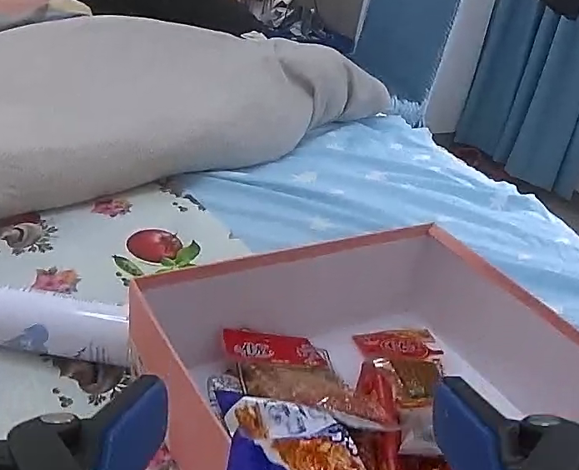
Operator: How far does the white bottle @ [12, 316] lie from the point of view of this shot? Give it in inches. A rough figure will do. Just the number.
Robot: 21
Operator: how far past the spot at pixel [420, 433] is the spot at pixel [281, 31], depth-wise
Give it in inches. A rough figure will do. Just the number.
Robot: 66
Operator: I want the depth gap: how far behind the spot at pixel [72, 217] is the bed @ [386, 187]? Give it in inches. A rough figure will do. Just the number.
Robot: 8
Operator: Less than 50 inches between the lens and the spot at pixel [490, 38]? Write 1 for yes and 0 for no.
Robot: 0
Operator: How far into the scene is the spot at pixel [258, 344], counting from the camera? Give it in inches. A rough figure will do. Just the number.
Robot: 23
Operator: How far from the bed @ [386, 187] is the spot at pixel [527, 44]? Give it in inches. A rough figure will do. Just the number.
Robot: 72
